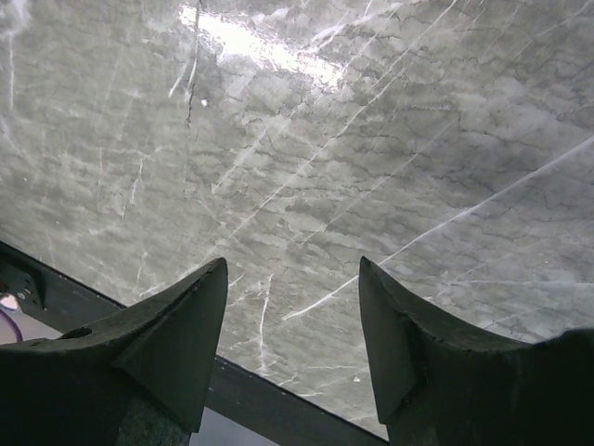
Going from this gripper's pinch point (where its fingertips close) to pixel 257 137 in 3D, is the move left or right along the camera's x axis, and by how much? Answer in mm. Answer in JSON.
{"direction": "left", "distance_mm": 21}

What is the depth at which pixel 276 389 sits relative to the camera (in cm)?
36.2

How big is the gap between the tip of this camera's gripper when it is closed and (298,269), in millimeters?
106

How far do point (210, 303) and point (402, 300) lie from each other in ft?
0.207

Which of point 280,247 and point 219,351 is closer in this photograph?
point 280,247

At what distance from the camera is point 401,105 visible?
16.8 centimetres

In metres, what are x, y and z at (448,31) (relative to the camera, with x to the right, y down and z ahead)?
(0.058, -0.076, 0.145)

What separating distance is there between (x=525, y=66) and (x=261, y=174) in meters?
0.140

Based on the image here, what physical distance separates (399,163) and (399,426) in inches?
5.08

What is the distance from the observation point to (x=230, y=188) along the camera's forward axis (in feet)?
0.761

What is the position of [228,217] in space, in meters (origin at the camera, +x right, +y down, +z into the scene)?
(-0.051, -0.002, 0.248)

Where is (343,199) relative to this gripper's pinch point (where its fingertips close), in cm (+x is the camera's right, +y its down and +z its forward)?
(2.8, -3.1, 5.9)

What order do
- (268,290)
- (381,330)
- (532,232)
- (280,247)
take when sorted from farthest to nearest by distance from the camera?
(268,290)
(280,247)
(532,232)
(381,330)

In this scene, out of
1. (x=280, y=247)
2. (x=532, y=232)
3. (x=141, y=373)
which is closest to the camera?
(x=141, y=373)

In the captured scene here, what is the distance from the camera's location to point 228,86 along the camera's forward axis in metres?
0.192

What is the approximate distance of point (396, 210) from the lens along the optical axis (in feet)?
0.656

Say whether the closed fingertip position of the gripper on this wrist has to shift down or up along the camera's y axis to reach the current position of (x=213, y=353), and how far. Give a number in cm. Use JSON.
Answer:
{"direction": "down", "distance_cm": 2.7}

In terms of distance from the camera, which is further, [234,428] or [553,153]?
[234,428]

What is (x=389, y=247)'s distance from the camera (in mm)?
216

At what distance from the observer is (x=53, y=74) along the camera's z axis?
0.228 m

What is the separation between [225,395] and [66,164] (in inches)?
11.25

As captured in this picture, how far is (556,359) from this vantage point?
0.036 m

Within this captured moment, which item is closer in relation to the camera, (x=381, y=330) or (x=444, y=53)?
(x=381, y=330)

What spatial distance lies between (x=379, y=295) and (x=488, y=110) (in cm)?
10.4

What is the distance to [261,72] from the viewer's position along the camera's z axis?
0.595ft

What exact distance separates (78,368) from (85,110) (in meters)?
0.233

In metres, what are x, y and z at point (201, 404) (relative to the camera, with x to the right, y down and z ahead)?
(-0.032, 0.058, 0.114)
